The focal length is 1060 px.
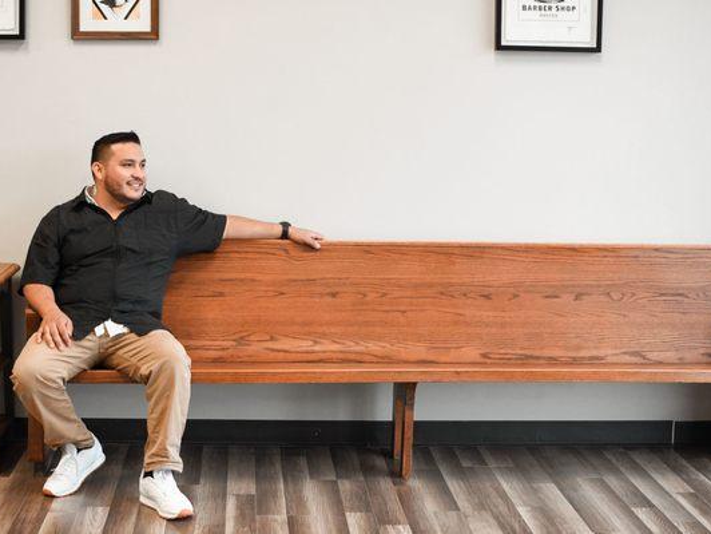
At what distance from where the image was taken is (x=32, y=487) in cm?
347

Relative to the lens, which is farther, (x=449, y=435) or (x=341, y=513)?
(x=449, y=435)

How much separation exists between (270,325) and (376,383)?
0.52 meters

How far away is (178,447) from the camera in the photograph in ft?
11.1

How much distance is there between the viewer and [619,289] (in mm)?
3818

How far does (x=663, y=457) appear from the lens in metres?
3.97

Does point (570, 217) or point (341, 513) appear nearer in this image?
point (341, 513)

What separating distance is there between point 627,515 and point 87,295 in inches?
73.8

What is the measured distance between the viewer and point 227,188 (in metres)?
3.85

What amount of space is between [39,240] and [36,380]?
0.48 metres

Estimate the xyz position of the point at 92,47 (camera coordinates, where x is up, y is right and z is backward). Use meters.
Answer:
(0.78, -0.93, -3.77)

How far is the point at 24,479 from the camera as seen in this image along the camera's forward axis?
11.6 feet

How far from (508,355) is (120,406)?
145 cm

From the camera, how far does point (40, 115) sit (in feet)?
12.4

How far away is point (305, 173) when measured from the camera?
3.87m

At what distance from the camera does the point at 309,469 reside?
3.73m

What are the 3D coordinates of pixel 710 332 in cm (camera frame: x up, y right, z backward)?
(-24, 129, -385)

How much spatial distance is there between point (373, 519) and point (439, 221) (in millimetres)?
1182

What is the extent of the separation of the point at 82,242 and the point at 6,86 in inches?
28.1

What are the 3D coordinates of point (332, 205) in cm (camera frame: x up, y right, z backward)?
(23, -9, -389)
